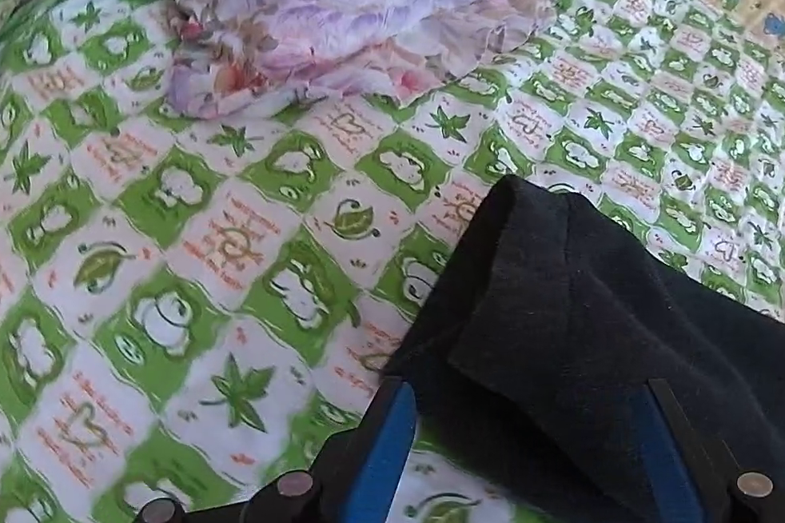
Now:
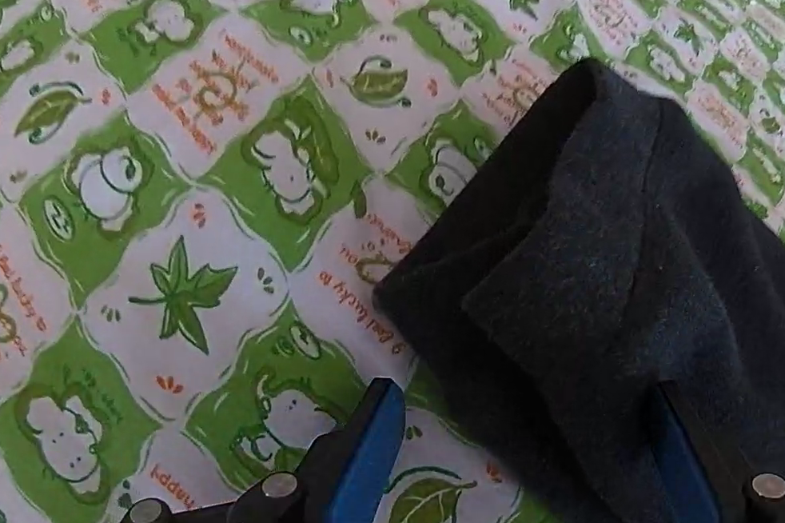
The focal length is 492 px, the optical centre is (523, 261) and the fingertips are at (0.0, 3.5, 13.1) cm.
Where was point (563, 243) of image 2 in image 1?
[510, 303]
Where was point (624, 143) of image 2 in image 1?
[544, 232]
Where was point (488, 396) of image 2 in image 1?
[475, 434]
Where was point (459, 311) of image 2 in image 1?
[446, 366]
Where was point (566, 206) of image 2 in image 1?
[505, 279]
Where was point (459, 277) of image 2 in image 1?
[441, 348]
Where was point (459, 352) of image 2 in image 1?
[452, 405]
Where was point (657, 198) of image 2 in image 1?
[578, 266]
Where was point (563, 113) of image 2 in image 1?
[494, 221]
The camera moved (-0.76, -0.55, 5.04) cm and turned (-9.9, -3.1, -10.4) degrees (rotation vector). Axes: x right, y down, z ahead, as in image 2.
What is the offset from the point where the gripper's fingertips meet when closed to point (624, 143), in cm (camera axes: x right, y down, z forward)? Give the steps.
Match in image 1: (544, 232)
Lens distortion: too large to triangulate
Estimated depth ≈ 13.7 cm
Right of the camera = (x − centre x) × depth ÷ focal length = (624 − 523) × 13.7 ÷ 492 = 2.8 cm
Down from the camera = (y − centre y) × depth ÷ focal length = (143 − 261) × 13.7 ÷ 492 = -3.3 cm
From the fingertips = (right, down, depth) − fingertips = (2.8, -3.3, 13.7) − (0.0, 3.5, 13.1) = (2.8, -6.8, 0.6) cm
Would the fingertips close on that exact spot? no
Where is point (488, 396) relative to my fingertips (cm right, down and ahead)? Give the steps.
Match in image 1: (475, 434)
Lens distortion: too large to triangulate
Estimated depth ≈ 11.9 cm
Right of the camera = (x − centre x) × depth ÷ focal length = (488 − 523) × 11.9 ÷ 492 = -0.8 cm
Down from the camera = (y − centre y) × depth ÷ focal length = (396 − 261) × 11.9 ÷ 492 = 3.3 cm
From the fingertips = (right, down, depth) − fingertips = (-0.8, 3.3, 11.9) − (0.0, 3.5, 13.1) = (-0.8, -0.2, -1.2) cm
Would the fingertips close on that exact spot? yes
